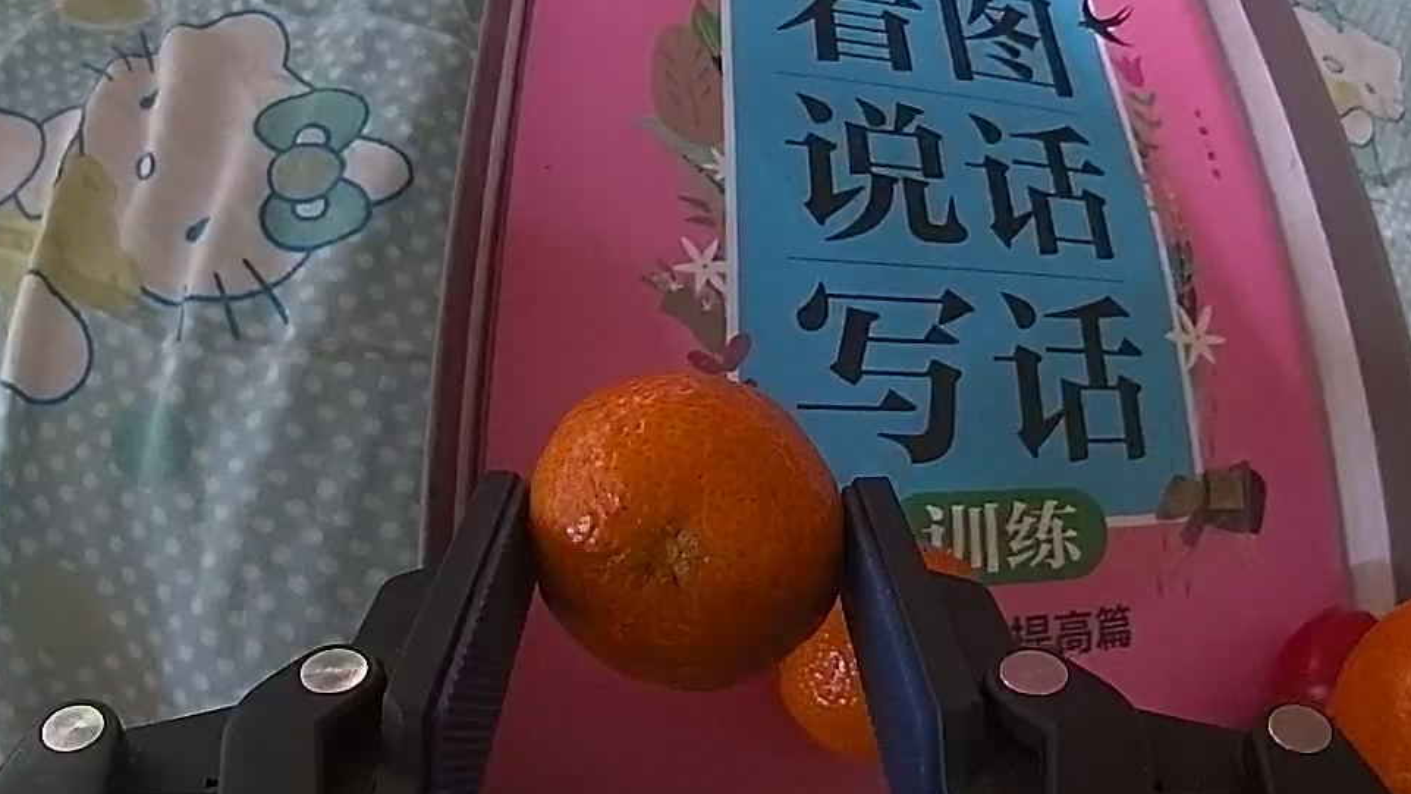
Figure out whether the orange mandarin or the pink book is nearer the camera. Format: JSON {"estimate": "orange mandarin"}
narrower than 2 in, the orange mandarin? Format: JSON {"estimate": true}
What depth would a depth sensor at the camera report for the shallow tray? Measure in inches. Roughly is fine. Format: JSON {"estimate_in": 8}
